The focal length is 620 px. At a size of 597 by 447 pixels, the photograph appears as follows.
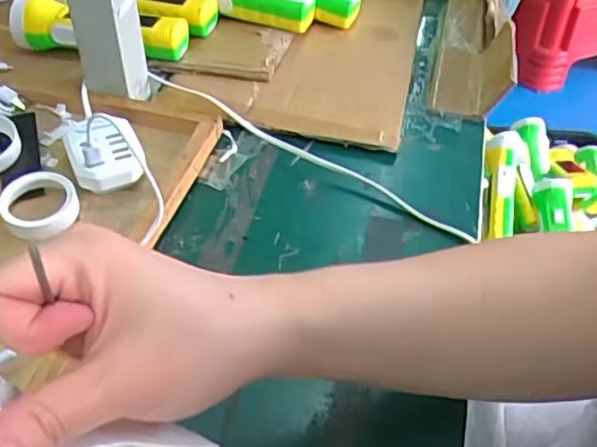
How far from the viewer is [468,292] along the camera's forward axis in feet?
0.961

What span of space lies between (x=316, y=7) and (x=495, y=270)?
1.395ft

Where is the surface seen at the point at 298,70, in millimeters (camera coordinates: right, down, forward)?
(0, -147, 590)

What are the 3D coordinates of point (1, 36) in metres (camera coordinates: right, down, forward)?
(-0.304, -0.191, 0.612)

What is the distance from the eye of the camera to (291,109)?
1.766 feet

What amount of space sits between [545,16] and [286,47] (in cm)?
160.2

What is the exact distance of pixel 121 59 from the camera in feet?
1.652

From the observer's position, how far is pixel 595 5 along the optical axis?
1.903 m

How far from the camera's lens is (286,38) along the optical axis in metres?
0.618

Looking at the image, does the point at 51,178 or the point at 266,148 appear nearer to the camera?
the point at 51,178

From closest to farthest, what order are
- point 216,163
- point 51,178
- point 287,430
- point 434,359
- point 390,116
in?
point 434,359
point 287,430
point 51,178
point 216,163
point 390,116

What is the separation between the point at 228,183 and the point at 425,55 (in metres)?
0.283

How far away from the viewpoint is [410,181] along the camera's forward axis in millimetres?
496

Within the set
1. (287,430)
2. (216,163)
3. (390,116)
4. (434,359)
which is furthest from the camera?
(390,116)

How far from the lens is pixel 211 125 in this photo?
1.616ft

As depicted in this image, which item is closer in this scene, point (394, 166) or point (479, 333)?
point (479, 333)

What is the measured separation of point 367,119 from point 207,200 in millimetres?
164

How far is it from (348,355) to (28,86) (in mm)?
408

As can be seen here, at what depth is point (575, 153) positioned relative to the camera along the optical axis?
104.9 cm

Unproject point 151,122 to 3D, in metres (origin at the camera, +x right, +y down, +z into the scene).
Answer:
(-0.123, -0.085, 0.510)

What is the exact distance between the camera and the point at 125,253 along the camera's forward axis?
22.3 centimetres

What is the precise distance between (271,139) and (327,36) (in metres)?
0.182

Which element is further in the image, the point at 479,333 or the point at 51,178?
the point at 51,178
